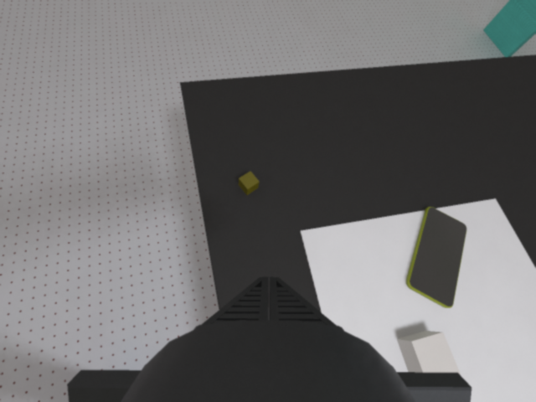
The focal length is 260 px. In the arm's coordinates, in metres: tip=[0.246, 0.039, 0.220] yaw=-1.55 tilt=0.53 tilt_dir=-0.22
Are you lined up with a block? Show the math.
Block: at (427, 353)
Going straight down, the gripper lands at: (246, 301)
Error right in the picture ~ 0.225 m
Error up in the picture ~ -0.060 m
Picture right, in the arm's axes = (cos(yaw), sin(yaw)) = (cos(-1.55), sin(-1.55)) = (0.021, -1.000)
Picture up, in the arm's axes = (-sin(yaw), cos(yaw)) = (1.000, 0.021)
Move = error right * picture right + error up * picture up = 0.225 * (0.021, -1.000) + (-0.060) * (1.000, 0.021) = (-0.055, -0.226) m
Goal = tip + move = (0.246, 0.039) + (-0.055, -0.226) = (0.191, -0.187) m
Distance to move = sqrt((-0.055)**2 + (-0.226)**2) = 0.233 m
Lined up (within 0.02 m)? 0.233 >= 0.02, so no
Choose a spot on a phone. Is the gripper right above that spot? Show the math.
Phone: at (437, 257)
Going straight down, the gripper lands at: (246, 301)
Error right in the picture ~ 0.293 m
Error up in the picture ~ 0.065 m
Picture right, in the arm's axes = (cos(yaw), sin(yaw)) = (cos(-1.55), sin(-1.55)) = (0.021, -1.000)
Picture up, in the arm's axes = (-sin(yaw), cos(yaw)) = (1.000, 0.021)
Move = error right * picture right + error up * picture up = 0.293 * (0.021, -1.000) + 0.065 * (1.000, 0.021) = (0.071, -0.292) m
Goal = tip + move = (0.246, 0.039) + (0.071, -0.292) = (0.317, -0.253) m
Distance to move = sqrt(0.071**2 + (-0.292)**2) = 0.301 m
Lined up (within 0.02 m)? 0.301 >= 0.02, so no
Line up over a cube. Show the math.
Cube: at (248, 182)
Going straight down, the gripper lands at: (246, 301)
Error right in the picture ~ -0.004 m
Error up in the picture ~ 0.169 m
Picture right, in the arm's axes = (cos(yaw), sin(yaw)) = (cos(-1.55), sin(-1.55)) = (0.021, -1.000)
Picture up, in the arm's axes = (-sin(yaw), cos(yaw)) = (1.000, 0.021)
Move = error right * picture right + error up * picture up = -0.004 * (0.021, -1.000) + 0.169 * (1.000, 0.021) = (0.169, 0.008) m
Goal = tip + move = (0.246, 0.039) + (0.169, 0.008) = (0.415, 0.047) m
Distance to move = sqrt(0.169**2 + 0.008**2) = 0.169 m
Lined up before moving (within 0.02 m)? 0.169 >= 0.02, so no
